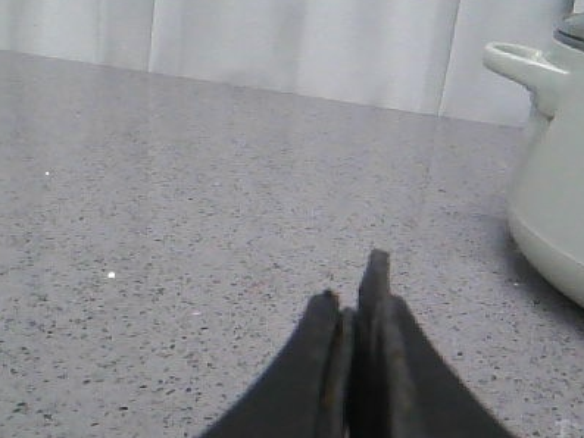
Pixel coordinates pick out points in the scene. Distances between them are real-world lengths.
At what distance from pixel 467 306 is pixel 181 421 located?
0.162 m

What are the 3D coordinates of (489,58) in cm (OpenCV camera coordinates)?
(10.4, -8.5, 36.9)

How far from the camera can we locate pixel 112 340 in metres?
0.306

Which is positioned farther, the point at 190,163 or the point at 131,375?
the point at 190,163

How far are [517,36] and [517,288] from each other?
42.2cm

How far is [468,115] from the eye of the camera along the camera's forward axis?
763 mm

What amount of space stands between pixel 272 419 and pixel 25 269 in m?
0.300

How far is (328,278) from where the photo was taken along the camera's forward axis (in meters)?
0.377

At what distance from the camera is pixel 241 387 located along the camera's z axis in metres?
0.283

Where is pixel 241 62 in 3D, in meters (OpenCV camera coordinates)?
(-0.053, -0.168, 0.775)

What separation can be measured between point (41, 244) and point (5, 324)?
3.02 inches

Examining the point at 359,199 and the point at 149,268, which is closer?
the point at 149,268

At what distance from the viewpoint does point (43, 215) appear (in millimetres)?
416

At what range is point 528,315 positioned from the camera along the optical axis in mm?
359

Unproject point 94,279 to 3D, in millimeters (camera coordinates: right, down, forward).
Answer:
(-91, 28, 352)

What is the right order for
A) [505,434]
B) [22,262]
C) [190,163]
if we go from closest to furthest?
[505,434]
[22,262]
[190,163]

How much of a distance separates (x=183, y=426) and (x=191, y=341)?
55mm

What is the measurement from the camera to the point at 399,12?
0.736 metres

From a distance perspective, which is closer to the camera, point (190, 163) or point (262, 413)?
point (262, 413)

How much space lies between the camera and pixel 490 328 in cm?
34.3

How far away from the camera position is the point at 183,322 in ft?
1.060

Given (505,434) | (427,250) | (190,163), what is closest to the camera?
(505,434)

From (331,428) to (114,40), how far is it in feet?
2.476
